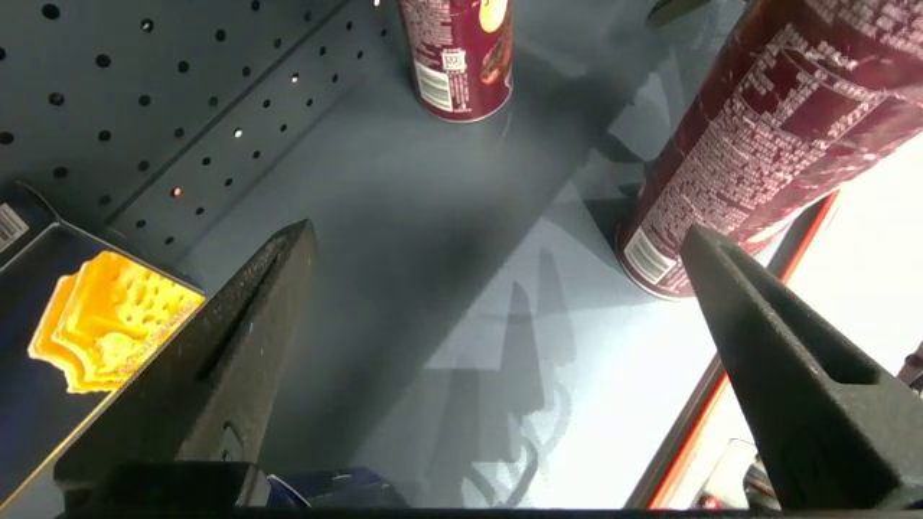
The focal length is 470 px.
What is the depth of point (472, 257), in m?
0.274
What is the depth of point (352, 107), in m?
0.320
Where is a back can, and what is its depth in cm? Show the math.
Location: (460, 52)
Edge pixels: (413, 61), (511, 61)
Size in the image = 511 - 413 = 98 px
Actual size ~ 5.9 cm
Depth = focal length * actual size / size in the image = 470 * 5.9 / 98 = 28.3 cm
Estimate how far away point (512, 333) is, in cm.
25.3
